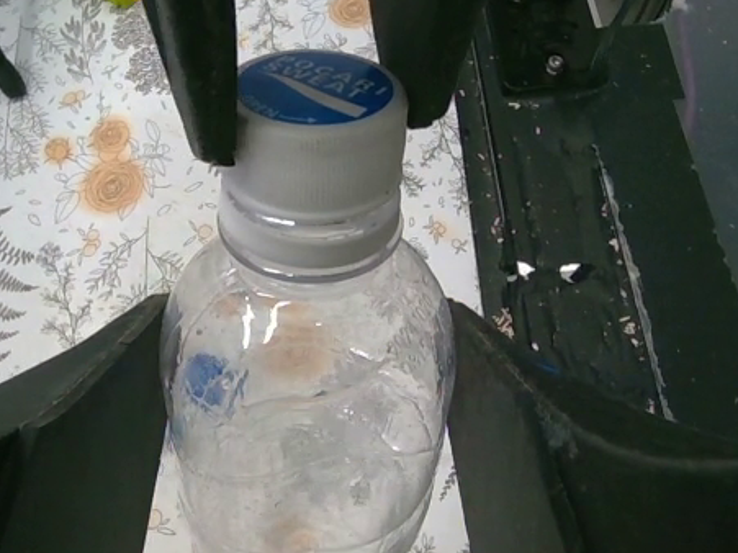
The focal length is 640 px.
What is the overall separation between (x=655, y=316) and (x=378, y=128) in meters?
0.327

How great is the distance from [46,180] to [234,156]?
0.390 meters

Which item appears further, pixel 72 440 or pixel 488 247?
pixel 488 247

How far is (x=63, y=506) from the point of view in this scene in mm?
83

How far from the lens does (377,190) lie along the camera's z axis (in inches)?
3.86

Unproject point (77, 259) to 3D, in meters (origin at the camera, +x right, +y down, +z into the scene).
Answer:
(-0.188, -0.011, 0.401)

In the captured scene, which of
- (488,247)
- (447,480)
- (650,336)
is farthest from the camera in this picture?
(488,247)

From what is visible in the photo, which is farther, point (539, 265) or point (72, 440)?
point (539, 265)

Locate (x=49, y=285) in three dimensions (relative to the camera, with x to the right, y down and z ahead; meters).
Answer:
(-0.204, 0.006, 0.394)

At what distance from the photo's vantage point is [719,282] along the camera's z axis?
0.381m

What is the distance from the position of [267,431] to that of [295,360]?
1.5 cm

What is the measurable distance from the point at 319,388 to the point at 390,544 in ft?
0.159

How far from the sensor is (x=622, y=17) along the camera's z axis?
17.76 inches

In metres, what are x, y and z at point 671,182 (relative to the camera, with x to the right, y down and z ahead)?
(0.185, -0.058, 0.406)

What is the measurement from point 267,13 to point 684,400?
1.238 feet

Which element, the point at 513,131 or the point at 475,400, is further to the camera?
the point at 513,131

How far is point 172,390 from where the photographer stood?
0.408ft

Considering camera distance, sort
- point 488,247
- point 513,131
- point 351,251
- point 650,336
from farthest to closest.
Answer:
point 513,131, point 488,247, point 650,336, point 351,251

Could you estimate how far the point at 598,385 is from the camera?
1.200ft

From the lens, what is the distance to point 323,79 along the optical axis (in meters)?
0.098

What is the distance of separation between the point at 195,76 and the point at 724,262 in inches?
15.04

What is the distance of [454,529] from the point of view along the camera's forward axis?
13.29 inches

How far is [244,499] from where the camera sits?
0.410ft
